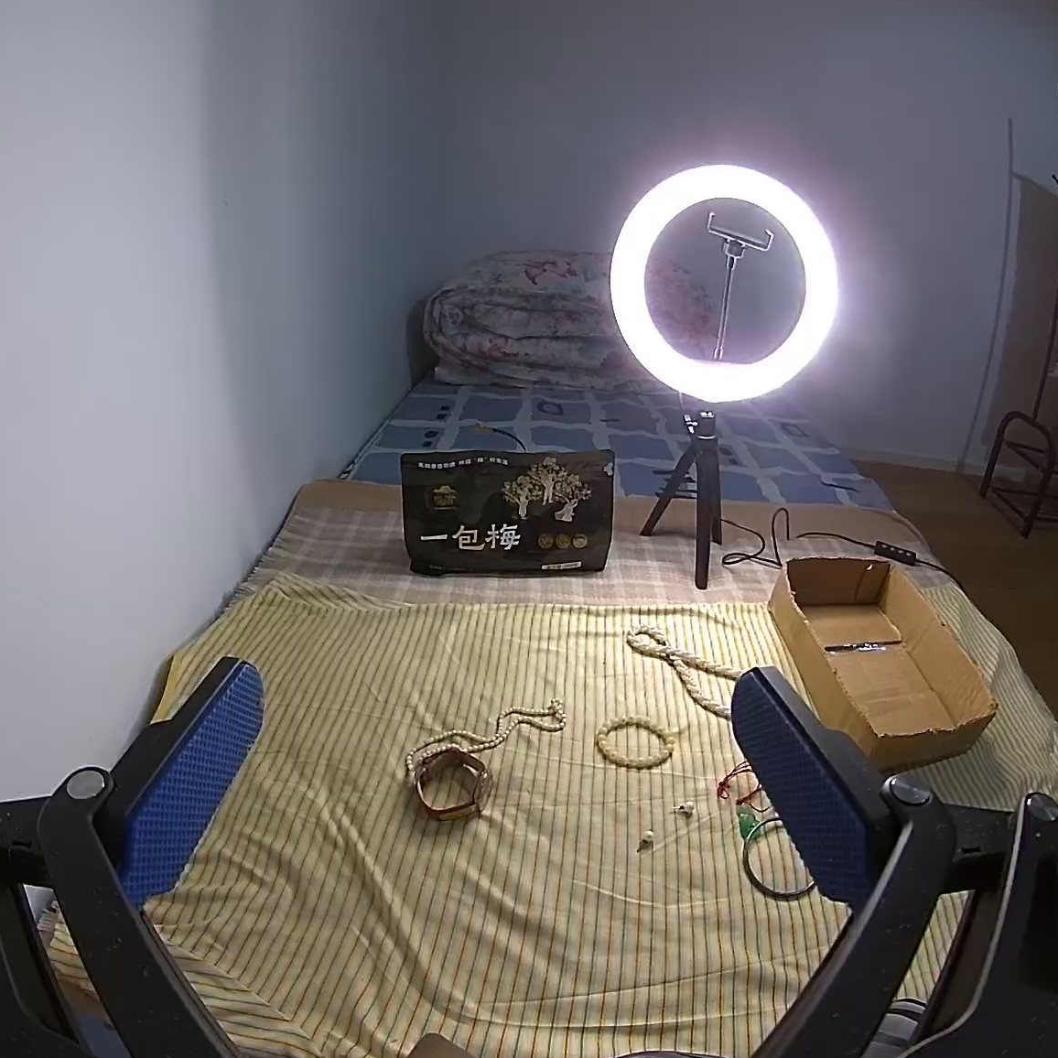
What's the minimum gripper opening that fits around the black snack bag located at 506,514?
14.2 centimetres

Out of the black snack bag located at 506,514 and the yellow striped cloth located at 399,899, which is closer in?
the yellow striped cloth

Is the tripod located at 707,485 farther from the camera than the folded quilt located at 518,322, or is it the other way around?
the folded quilt

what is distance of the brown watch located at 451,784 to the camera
40.4 centimetres

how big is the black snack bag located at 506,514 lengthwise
24.0 centimetres

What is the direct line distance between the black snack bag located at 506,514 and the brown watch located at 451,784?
31.6 centimetres

